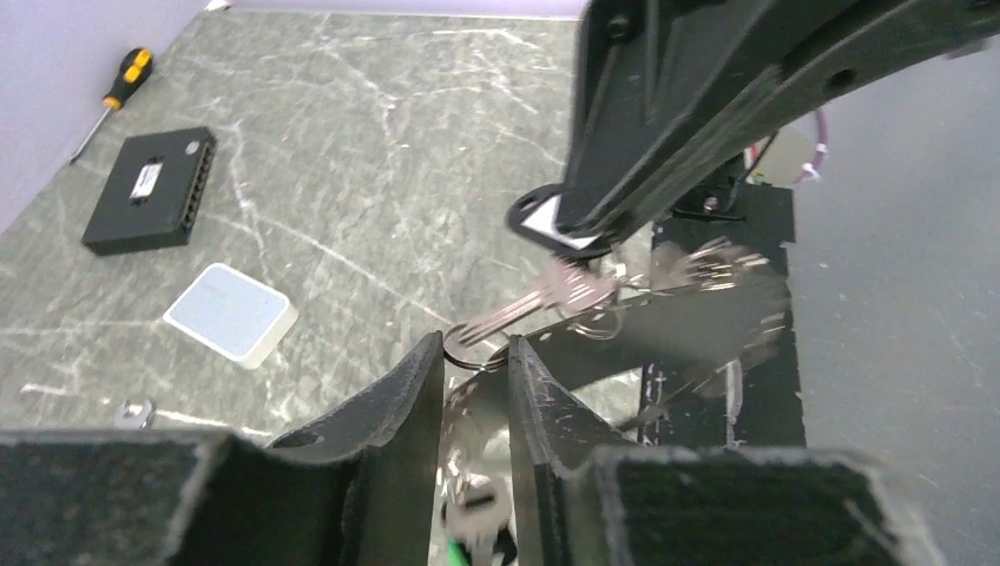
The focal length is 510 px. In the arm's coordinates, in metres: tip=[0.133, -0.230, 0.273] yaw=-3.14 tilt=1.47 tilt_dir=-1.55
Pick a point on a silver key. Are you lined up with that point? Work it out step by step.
Silver key: at (574, 289)
Spot straight below the gripper: (524, 507)
Offset right in the picture ≈ 0.028 m
Offset up in the picture ≈ 0.009 m
Picture right, in the arm's axes = (cos(yaw), sin(yaw)) = (cos(-3.14), sin(-3.14)) = (-1.000, -0.002)
Picture up, in the arm's axes = (-sin(yaw), cos(yaw)) = (0.002, -1.000)
Move = offset right × picture right + offset up × picture up = 0.028 × (-1.000, -0.002) + 0.009 × (0.002, -1.000) = (-0.028, -0.009) m
Target = tip + move = (0.133, -0.230) + (-0.028, -0.009) = (0.105, -0.239) m
Distance to move = √((-0.028)² + (-0.009)²) = 0.029 m
Lined up (within 0.02 m)? 0.029 ≥ 0.02, so no
